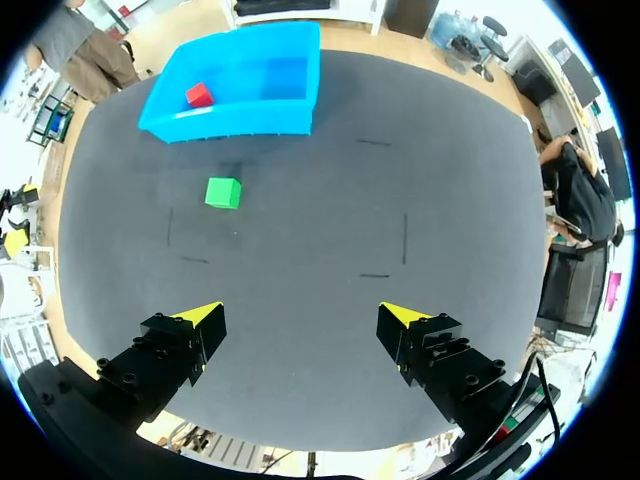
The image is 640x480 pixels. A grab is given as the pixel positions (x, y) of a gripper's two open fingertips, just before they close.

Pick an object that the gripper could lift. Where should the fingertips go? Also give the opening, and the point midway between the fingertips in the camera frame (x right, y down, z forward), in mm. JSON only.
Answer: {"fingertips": [[199, 208], [257, 181]], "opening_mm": 81, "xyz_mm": [-96, -45, 235]}

